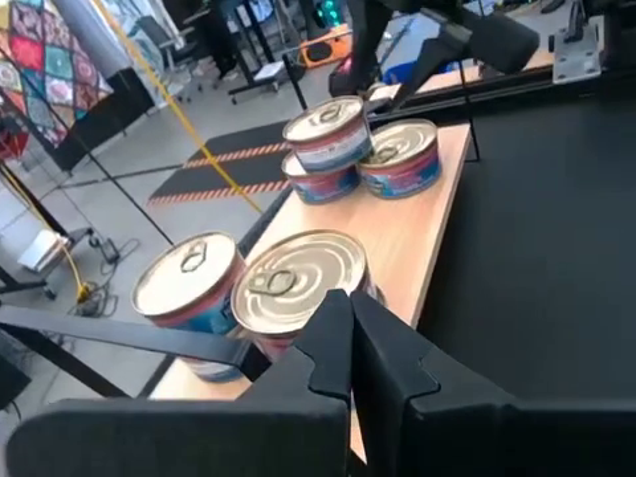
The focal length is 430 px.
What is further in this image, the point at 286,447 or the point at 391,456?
the point at 391,456

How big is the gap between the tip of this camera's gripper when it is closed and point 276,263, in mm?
182

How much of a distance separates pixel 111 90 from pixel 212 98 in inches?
59.22

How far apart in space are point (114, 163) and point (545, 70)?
4578mm

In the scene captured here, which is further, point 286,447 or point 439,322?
point 439,322

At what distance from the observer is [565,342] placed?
0.993 feet

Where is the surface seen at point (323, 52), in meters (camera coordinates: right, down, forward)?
(0.050, -1.606, 3.716)

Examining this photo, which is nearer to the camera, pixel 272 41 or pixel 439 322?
pixel 439 322

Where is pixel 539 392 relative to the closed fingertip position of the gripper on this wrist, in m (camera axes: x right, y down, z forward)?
(0.139, 0.081, 0.173)

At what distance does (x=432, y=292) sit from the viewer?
385 mm

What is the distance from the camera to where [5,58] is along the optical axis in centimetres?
438.7

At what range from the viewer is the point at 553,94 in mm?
558

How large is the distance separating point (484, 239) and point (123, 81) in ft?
19.616

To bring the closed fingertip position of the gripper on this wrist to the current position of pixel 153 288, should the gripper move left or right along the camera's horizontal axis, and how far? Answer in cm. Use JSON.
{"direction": "left", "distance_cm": 13.2}

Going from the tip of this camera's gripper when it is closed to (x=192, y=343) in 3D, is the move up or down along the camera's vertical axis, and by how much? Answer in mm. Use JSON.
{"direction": "down", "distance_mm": 23}

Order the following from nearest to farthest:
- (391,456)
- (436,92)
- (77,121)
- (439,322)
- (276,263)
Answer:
1. (391,456)
2. (276,263)
3. (439,322)
4. (436,92)
5. (77,121)

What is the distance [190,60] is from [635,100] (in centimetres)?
543.0

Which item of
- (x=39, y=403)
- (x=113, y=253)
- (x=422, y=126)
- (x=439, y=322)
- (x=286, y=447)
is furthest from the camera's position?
(x=113, y=253)

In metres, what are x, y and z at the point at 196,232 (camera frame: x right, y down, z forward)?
(-0.715, -0.034, 2.513)

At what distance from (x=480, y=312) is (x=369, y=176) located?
6.74 inches

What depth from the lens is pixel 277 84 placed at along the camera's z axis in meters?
4.054

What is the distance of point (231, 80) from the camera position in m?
4.796

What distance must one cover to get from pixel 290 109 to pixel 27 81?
3160 mm

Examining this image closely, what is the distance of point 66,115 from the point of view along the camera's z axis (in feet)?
16.402

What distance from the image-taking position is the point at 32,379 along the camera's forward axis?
199.0 centimetres

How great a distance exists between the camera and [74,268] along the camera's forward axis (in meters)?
2.578

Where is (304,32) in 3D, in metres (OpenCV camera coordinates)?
(-0.130, -1.907, 3.978)
